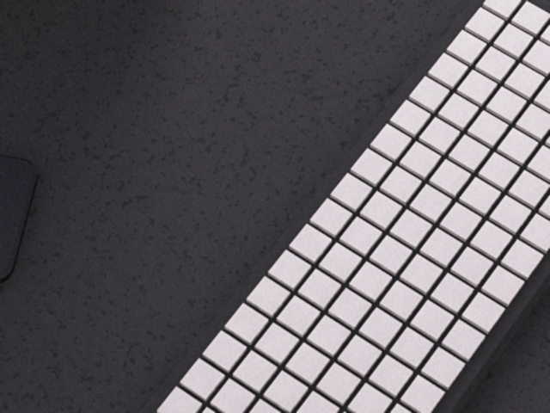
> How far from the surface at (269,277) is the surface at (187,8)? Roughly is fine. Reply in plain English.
19cm
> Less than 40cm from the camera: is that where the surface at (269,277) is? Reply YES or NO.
NO
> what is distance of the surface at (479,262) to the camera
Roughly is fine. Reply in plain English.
The camera is 93cm from the surface at (479,262).
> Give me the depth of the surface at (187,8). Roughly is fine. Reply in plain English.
Its depth is about 102cm.
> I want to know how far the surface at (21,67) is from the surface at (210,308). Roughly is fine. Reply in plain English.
Best guess: 19cm.
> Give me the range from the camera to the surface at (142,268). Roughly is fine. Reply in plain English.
It's roughly 94cm from the lens.
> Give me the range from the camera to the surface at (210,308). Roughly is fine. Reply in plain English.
The depth is 93cm.
